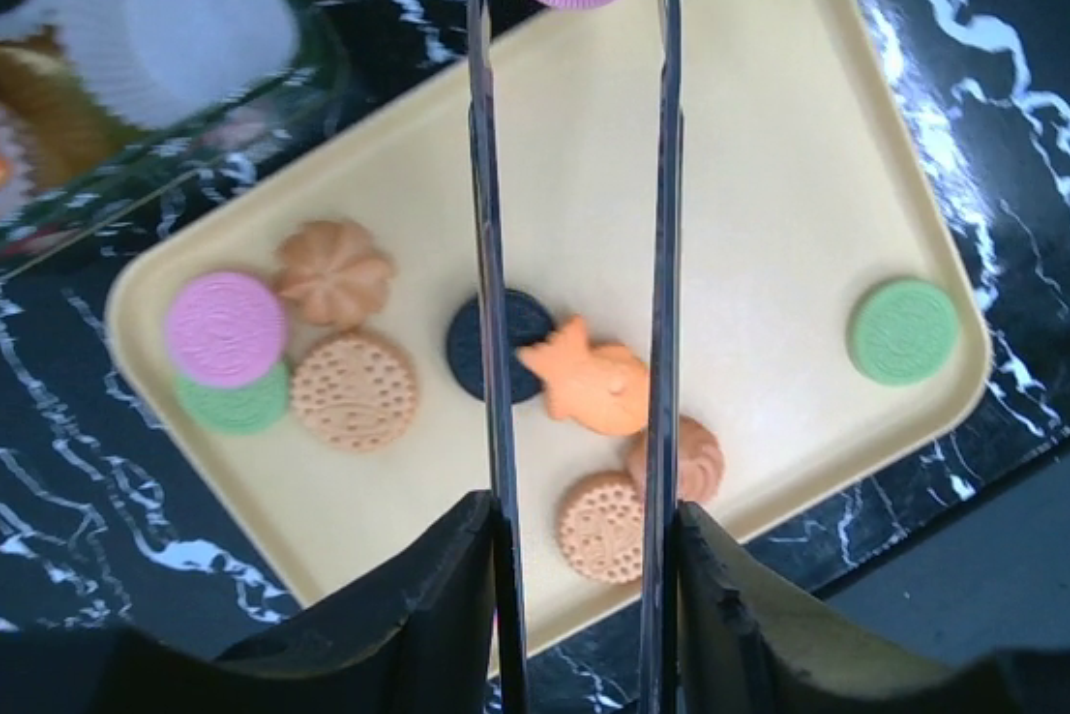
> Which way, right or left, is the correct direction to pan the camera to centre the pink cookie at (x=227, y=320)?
left
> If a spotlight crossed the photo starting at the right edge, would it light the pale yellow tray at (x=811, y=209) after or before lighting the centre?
before
